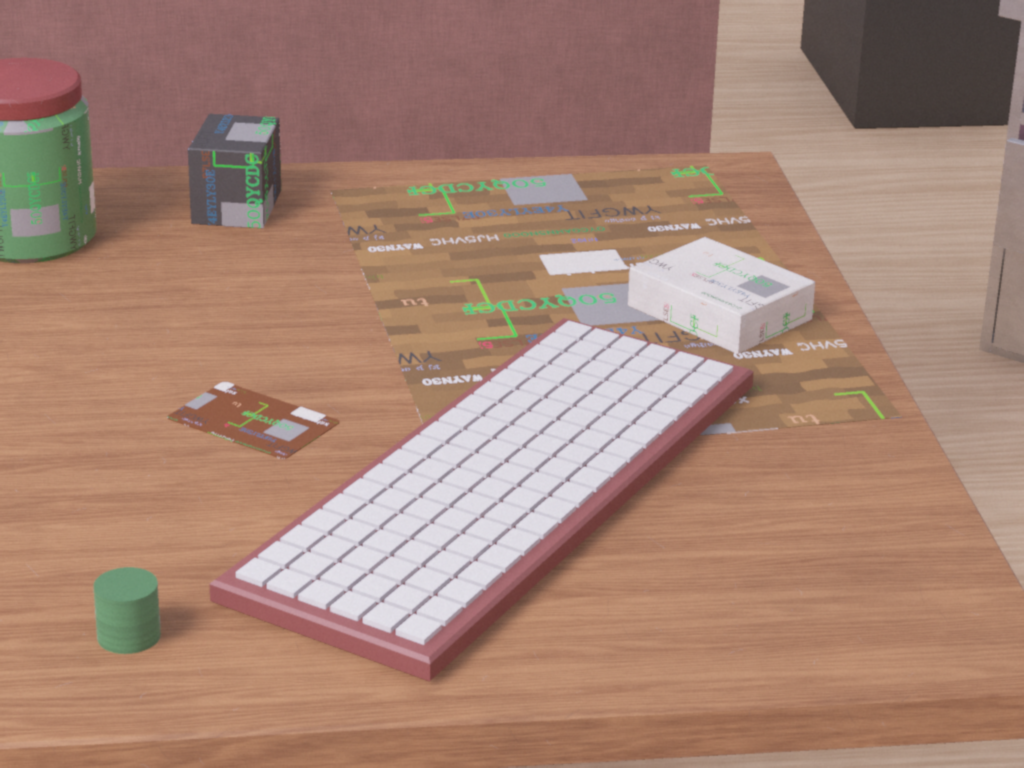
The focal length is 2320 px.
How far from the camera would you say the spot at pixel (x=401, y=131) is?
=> 195 centimetres
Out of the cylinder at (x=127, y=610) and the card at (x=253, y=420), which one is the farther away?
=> the card
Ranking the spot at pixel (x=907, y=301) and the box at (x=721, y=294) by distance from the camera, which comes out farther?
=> the spot at pixel (x=907, y=301)
